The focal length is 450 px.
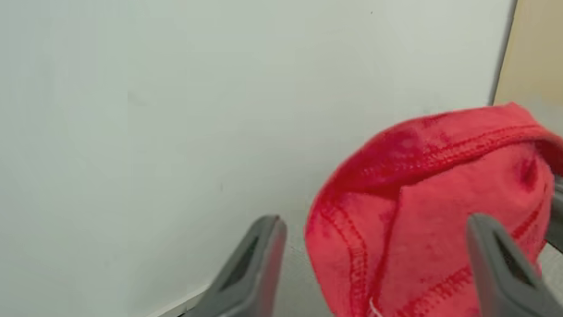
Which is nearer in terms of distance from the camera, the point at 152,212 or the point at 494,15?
the point at 152,212

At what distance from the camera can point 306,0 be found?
33.08 inches

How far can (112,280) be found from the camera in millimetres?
716

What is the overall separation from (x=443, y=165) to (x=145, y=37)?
1.900 feet

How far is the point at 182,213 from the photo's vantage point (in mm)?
779

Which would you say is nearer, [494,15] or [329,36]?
[329,36]

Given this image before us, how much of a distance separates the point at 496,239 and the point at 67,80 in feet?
1.979

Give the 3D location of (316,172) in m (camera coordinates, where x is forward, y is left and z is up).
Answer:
(0.997, -0.079, -0.031)

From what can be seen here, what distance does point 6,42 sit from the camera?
544mm

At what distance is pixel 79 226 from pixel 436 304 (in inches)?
24.09

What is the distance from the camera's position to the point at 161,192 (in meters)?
0.738

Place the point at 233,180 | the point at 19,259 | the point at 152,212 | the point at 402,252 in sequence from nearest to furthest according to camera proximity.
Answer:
1. the point at 402,252
2. the point at 19,259
3. the point at 152,212
4. the point at 233,180

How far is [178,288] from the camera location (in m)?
0.816

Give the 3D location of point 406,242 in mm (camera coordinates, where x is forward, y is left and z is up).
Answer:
(141, -41, -27)

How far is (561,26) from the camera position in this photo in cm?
138.0

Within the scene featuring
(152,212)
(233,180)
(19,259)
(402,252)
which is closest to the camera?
(402,252)

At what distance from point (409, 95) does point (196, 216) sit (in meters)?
0.694

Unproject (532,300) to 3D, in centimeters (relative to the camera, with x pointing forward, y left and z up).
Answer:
(7.0, -4.3, -2.5)

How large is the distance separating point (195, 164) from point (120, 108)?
15.7cm

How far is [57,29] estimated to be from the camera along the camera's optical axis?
576 mm

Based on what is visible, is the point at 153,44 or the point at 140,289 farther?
the point at 140,289

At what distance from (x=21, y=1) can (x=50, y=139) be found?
0.158 metres

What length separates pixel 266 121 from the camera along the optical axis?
855 millimetres
